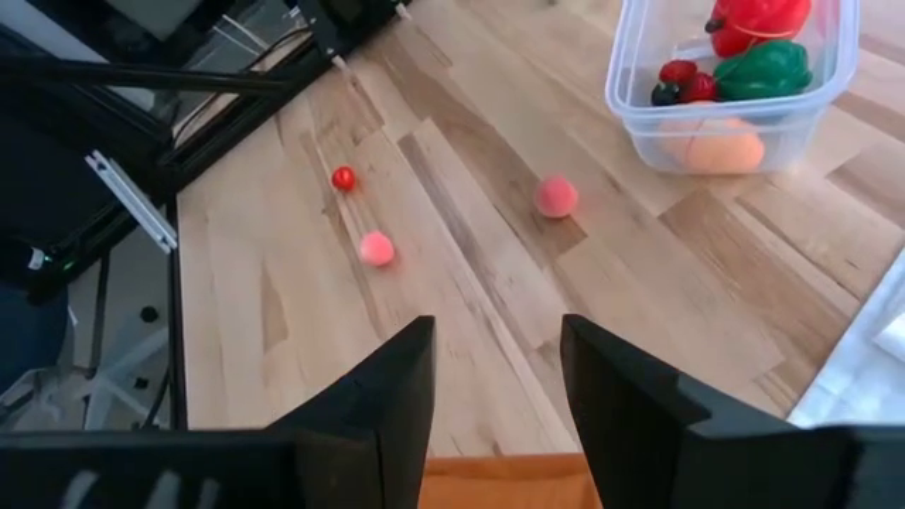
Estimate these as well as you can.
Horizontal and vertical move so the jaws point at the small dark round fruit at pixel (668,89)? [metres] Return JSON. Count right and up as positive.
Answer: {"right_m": 0.141, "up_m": 0.051}
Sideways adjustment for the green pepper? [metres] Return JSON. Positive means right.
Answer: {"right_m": 0.180}
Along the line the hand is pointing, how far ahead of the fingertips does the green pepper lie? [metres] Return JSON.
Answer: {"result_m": 0.215}
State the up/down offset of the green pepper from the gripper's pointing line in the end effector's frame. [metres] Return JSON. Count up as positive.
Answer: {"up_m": 0.062}
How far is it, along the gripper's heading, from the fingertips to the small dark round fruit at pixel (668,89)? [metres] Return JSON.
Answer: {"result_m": 0.265}
